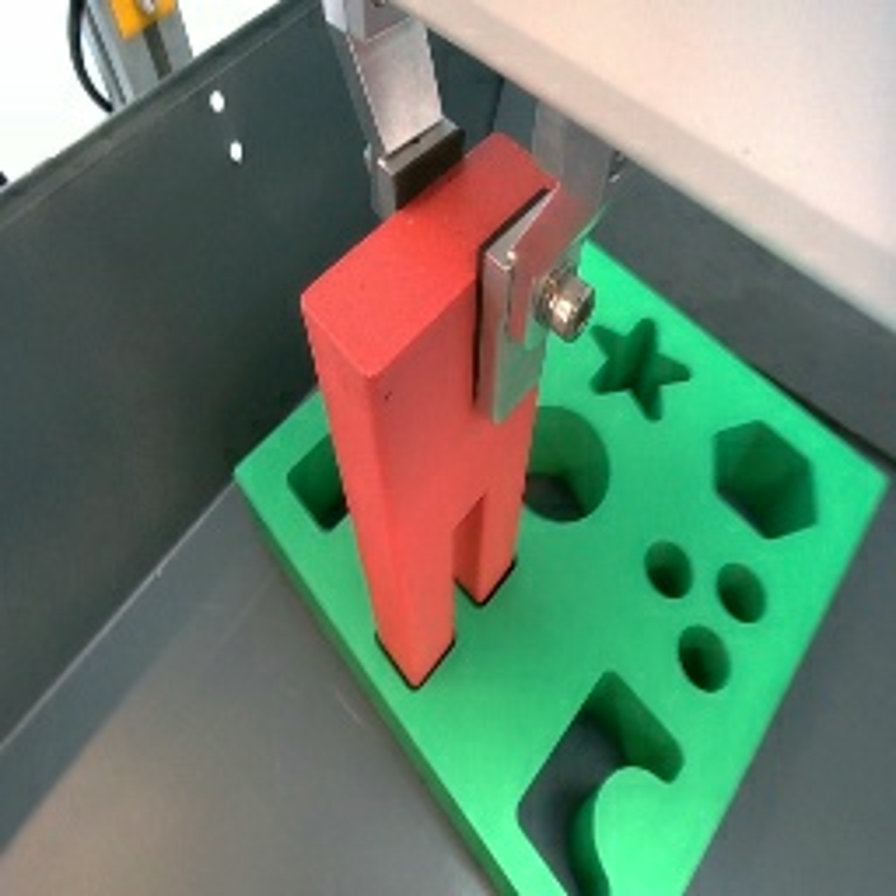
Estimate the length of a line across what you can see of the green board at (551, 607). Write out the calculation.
Real span: about 24.2 cm
Opposite edges: (387, 714), (825, 430)
Apparent span = sqrt((825 - 387)^2 + (714 - 430)^2) = 522 px
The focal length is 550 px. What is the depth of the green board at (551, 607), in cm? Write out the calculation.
Depth = focal length * real span / apparent span = 550 * 24.2 / 522 = 25.5 cm
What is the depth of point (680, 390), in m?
0.289
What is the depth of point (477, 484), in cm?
16.8
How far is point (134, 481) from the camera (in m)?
0.281
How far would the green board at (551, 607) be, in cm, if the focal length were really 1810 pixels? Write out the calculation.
Depth = focal length * real span / apparent span = 1810 * 24.2 / 522 = 83.9 cm
